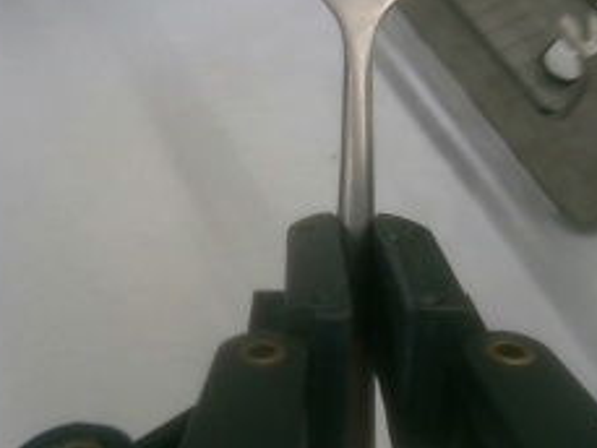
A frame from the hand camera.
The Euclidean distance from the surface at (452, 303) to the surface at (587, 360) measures 14.2 centimetres.
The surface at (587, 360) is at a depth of 18.5 centimetres.
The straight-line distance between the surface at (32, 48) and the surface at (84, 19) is 2.5 centimetres.
